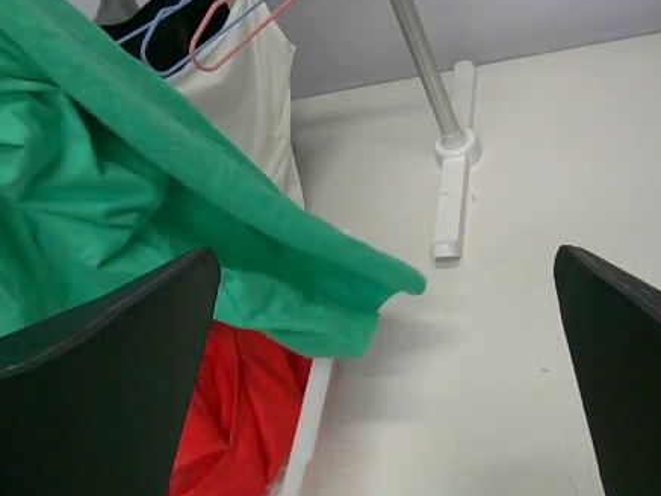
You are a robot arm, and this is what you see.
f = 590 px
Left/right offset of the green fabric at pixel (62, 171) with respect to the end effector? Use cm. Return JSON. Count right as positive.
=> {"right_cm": -17}
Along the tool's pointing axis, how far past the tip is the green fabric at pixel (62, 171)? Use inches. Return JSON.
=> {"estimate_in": 5}
